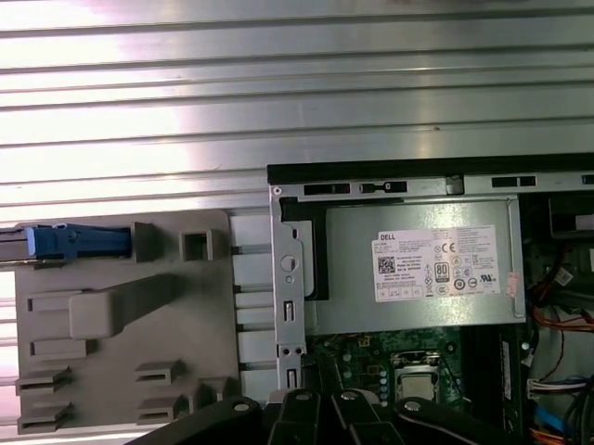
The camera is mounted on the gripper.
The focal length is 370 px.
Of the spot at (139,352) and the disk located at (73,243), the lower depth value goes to the disk located at (73,243).
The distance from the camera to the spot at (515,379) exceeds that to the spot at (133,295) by 58 millimetres.
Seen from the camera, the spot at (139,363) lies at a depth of 366 millimetres.
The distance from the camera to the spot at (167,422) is 341 millimetres.
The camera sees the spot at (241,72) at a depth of 385 millimetres.
